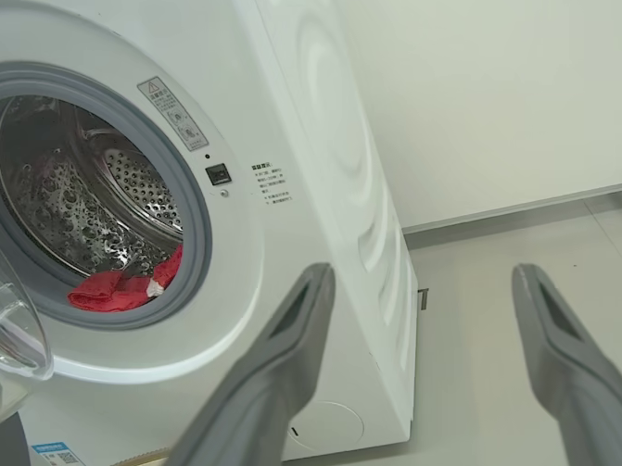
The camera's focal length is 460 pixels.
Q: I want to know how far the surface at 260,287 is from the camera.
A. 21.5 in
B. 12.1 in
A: A
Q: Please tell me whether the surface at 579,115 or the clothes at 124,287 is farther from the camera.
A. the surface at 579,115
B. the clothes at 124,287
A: A
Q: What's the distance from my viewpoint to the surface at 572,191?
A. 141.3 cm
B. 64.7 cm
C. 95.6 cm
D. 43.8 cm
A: C
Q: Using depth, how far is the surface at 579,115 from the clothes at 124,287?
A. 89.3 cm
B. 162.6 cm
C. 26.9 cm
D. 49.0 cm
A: A
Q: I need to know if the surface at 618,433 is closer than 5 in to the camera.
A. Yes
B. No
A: A
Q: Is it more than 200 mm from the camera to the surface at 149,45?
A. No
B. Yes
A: B
